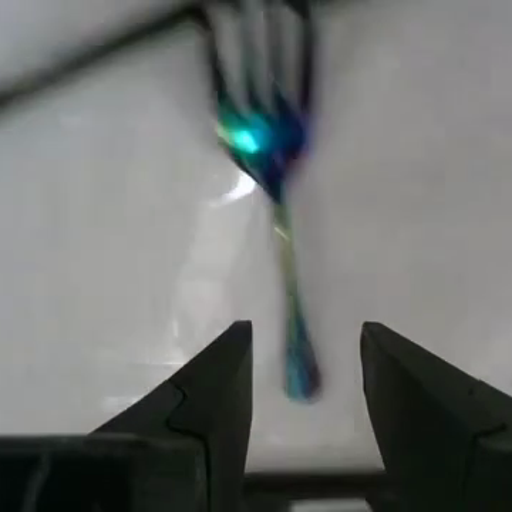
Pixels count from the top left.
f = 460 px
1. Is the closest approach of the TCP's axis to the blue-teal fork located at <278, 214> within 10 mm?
No.
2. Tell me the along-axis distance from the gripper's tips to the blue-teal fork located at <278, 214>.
Around 3.3 cm.
